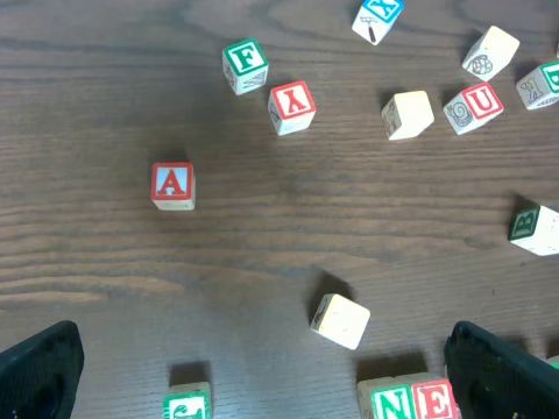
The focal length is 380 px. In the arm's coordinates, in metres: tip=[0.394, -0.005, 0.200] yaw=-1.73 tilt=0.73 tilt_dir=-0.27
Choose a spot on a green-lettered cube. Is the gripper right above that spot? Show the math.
Green-lettered cube: at (542, 228)
Where the gripper would land: (233, 324)
Gap right in the picture ≈ 0.246 m
Gap up in the picture ≈ 0.075 m
Picture right, in the arm's axes = (cos(yaw), sin(yaw)) = (cos(-1.73), sin(-1.73)) = (-0.159, -0.987)
Picture up, in the arm's axes = (-sin(yaw), cos(yaw)) = (0.987, -0.159)
Move = gap right × picture right + gap up × picture up = 0.246 × (-0.159, -0.987) + 0.075 × (0.987, -0.159) = (0.035, -0.255) m
New position = tip + move = (0.394, -0.005) + (0.035, -0.255) = (0.429, -0.260) m
Distance to move = √(0.035² + (-0.255)²) = 0.257 m
Lined up (within 0.02 m)? 0.257 ≥ 0.02, so no
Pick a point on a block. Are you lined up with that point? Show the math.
Block: at (493, 51)
Where the gripper would land: (233, 324)
Gap right in the picture ≈ 0.229 m
Gap up in the picture ≈ 0.238 m
Picture right, in the arm's axes = (cos(yaw), sin(yaw)) = (cos(-1.73), sin(-1.73)) = (-0.159, -0.987)
Picture up, in the arm's axes = (-sin(yaw), cos(yaw)) = (0.987, -0.159)
Move = gap right × picture right + gap up × picture up = 0.229 × (-0.159, -0.987) + 0.238 × (0.987, -0.159) = (0.198, -0.264) m
New position = tip + move = (0.394, -0.005) + (0.198, -0.264) = (0.592, -0.269) m
Distance to move = √(0.198² + (-0.264)²) = 0.330 m
Lined up (within 0.02 m)? 0.330 ≥ 0.02, so no
